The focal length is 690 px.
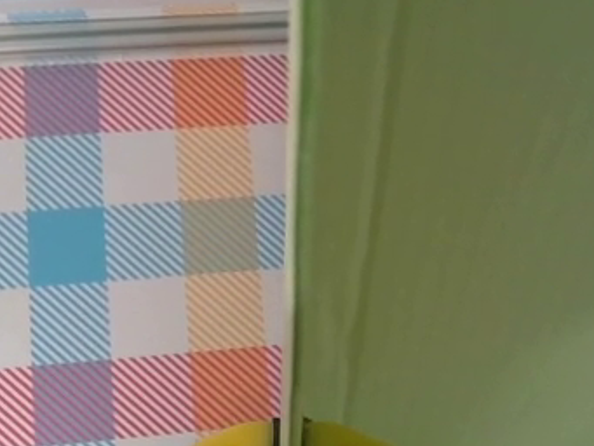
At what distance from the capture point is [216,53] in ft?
2.707

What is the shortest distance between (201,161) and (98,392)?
288 millimetres

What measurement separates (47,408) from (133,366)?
4.03 inches

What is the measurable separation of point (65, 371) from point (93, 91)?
32.6 cm

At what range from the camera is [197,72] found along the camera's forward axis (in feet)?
2.697

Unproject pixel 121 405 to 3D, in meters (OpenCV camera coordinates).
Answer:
(-0.196, 0.202, 0.760)

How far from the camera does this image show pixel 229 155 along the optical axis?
812mm

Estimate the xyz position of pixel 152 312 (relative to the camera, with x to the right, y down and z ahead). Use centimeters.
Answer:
(-16.4, 10.2, 77.7)

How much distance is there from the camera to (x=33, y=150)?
0.787 meters

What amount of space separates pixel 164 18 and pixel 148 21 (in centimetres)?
1.9

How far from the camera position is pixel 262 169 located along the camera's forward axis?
0.814m

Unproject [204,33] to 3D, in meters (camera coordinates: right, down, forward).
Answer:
(-0.110, -0.225, 0.805)

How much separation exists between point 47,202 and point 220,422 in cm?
31.8

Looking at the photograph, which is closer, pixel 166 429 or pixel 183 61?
pixel 166 429

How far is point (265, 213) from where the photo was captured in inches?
31.79

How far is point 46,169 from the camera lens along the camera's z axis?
2.579 feet

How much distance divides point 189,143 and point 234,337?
0.763 ft

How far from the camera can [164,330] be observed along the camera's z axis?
2.548 ft

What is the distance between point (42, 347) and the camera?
2.490 feet
